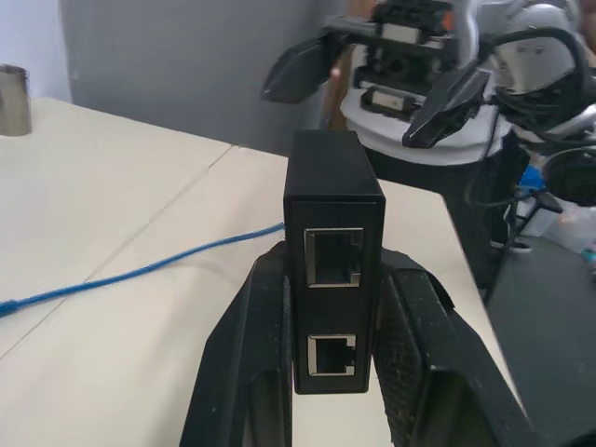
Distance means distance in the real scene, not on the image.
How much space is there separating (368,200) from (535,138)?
301 millimetres

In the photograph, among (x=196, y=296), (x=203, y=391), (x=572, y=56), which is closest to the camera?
(x=203, y=391)

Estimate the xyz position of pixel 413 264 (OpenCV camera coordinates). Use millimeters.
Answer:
(26, 9, 82)

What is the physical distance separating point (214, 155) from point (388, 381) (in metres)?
0.57

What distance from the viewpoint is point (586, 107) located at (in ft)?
0.88

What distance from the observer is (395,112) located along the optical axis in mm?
221

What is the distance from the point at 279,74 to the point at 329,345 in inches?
6.10

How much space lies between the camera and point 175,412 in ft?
0.78

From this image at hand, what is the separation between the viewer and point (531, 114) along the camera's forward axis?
0.28 m

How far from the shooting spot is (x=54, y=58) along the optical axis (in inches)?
27.84

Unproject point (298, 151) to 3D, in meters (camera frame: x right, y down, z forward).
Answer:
(0.000, -0.020, 0.099)

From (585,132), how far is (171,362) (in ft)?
1.19

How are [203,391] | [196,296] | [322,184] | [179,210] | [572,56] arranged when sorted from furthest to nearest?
[179,210] > [196,296] > [572,56] > [322,184] > [203,391]

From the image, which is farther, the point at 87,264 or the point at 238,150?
the point at 238,150

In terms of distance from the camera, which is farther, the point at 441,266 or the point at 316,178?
the point at 441,266

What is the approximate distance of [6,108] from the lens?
51.5cm

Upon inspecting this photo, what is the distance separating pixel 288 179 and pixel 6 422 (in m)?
0.25

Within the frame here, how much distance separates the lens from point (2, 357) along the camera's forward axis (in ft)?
0.81

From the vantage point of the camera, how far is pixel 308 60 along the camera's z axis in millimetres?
201

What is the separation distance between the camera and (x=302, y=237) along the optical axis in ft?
0.24

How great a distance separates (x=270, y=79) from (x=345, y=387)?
16.2 cm

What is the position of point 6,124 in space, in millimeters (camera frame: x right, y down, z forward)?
(-422, -146, 522)
